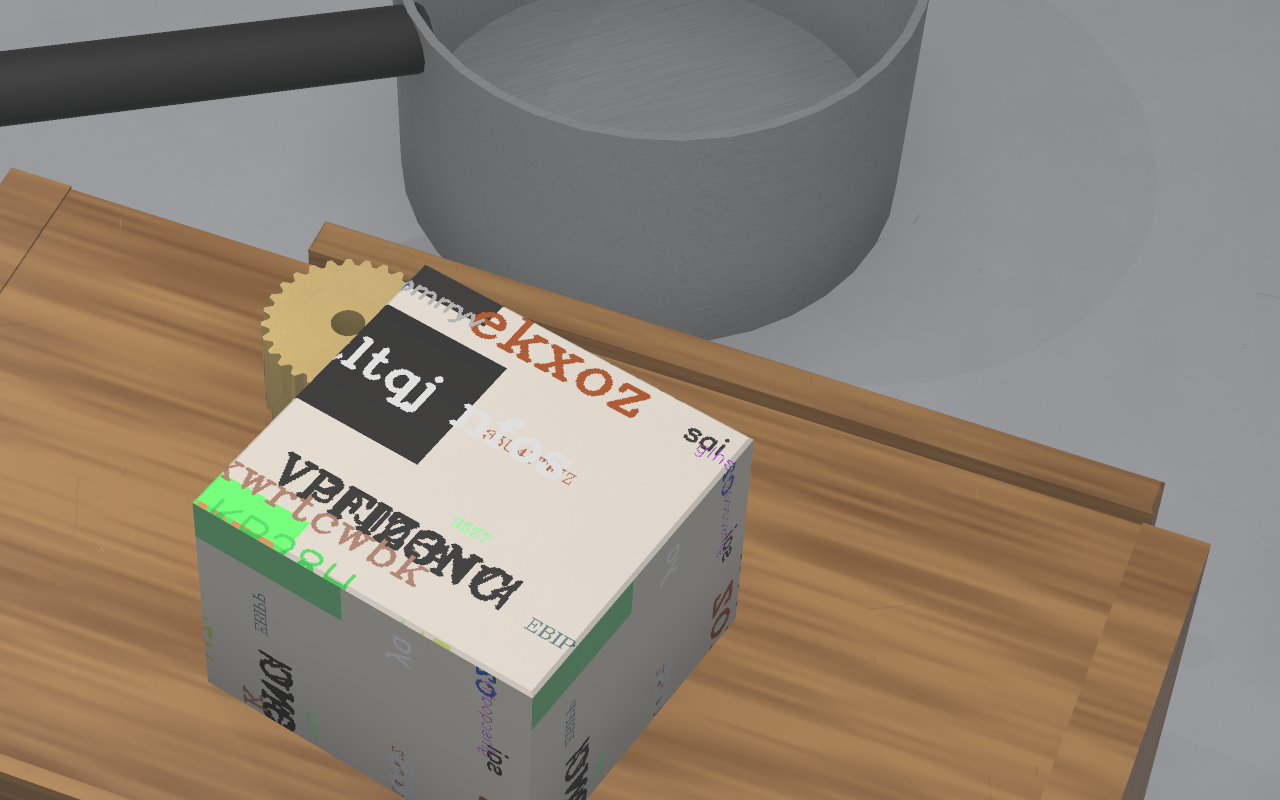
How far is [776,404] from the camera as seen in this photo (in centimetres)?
99.5

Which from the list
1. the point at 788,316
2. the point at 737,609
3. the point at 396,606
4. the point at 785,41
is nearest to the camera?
the point at 396,606

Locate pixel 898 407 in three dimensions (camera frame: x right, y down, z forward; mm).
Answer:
(71, 2, 990)

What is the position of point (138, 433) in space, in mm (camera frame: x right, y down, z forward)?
(-113, 8, 809)

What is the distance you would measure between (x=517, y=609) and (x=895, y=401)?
30.6 cm

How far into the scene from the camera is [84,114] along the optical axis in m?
1.064

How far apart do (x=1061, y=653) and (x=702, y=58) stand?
481mm

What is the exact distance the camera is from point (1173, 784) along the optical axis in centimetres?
104.4

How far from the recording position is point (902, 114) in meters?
1.139

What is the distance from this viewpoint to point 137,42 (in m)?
1.066

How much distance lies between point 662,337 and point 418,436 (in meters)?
0.279

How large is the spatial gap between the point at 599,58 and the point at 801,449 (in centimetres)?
43.1

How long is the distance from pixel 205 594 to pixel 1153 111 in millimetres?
566

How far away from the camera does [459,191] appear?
112.9 cm

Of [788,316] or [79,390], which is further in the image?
[788,316]

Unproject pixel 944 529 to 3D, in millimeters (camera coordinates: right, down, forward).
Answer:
(68, 29, 800)

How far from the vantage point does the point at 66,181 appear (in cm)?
118.1

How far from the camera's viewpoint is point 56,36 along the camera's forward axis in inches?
48.18

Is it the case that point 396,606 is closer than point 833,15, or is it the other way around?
point 396,606

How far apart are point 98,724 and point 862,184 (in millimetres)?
440

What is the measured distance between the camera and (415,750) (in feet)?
2.399

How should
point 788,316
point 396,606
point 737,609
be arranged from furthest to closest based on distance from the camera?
point 788,316, point 737,609, point 396,606
